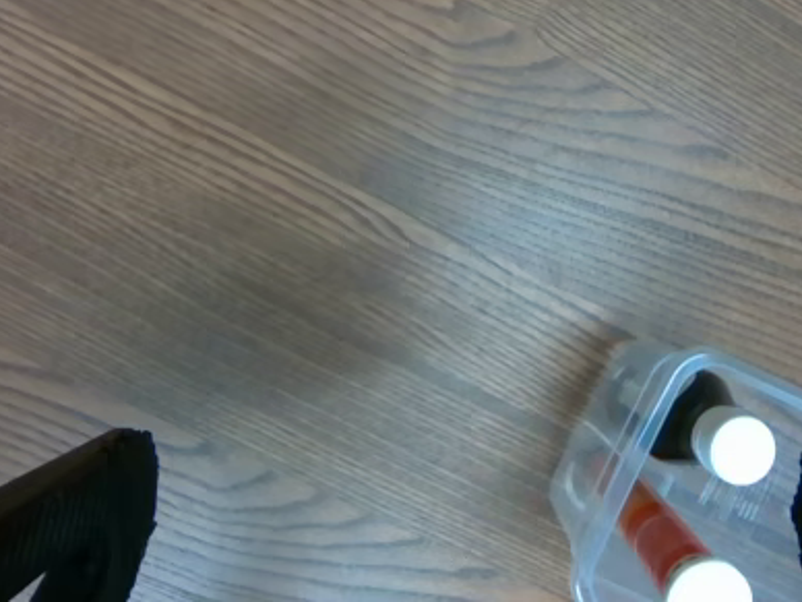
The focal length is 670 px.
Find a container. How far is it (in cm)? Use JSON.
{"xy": [734, 516], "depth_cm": 40.9}
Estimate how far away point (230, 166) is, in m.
0.365
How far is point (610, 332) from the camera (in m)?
0.395
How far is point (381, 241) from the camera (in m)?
0.376
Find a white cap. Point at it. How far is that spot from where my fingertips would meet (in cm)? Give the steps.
Where the fingertips would meet: pixel (467, 469), depth ≈ 9.5 cm
White cap: pixel (730, 435), depth ≈ 28.6 cm
Ahead = object depth - fingertip depth = 28.6 - 9.5 = 19.1 cm
Right of the fingertips ≈ 11.0 cm
Down from the fingertips ≈ 5.3 cm
Total distance = sqrt(ahead^2 + right^2 + down^2) = sqrt(19.1^2 + 11.0^2 + 5.3^2) = 22.7 cm
